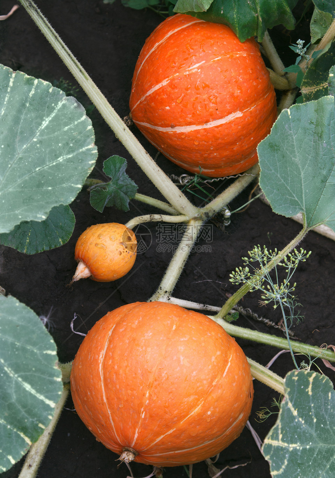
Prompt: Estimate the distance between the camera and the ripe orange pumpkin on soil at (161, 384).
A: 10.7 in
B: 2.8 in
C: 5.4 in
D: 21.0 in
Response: D

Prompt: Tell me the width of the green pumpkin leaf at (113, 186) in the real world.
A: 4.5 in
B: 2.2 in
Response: B

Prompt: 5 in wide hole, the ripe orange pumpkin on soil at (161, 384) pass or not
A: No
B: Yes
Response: A

